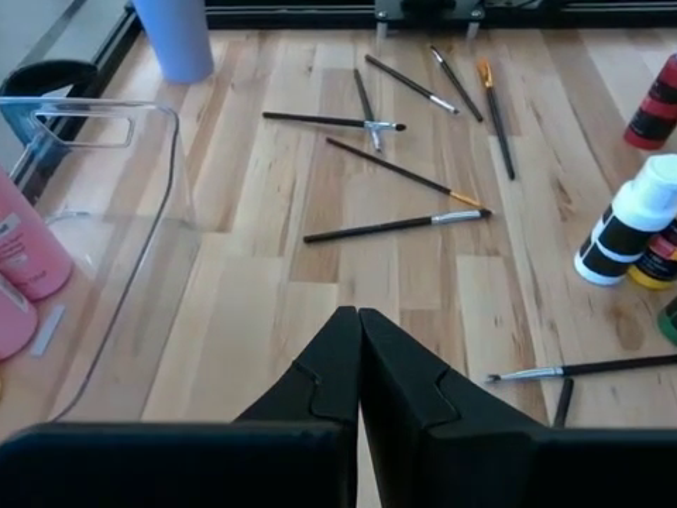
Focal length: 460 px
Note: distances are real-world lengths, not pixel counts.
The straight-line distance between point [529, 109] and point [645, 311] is 23.3 centimetres.
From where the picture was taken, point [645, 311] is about 32.4 centimetres away.
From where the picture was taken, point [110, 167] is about 42.0 centimetres away.
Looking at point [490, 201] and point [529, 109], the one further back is point [529, 109].
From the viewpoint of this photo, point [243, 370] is 29.8 centimetres away.
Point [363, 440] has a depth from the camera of 26.9 centimetres.
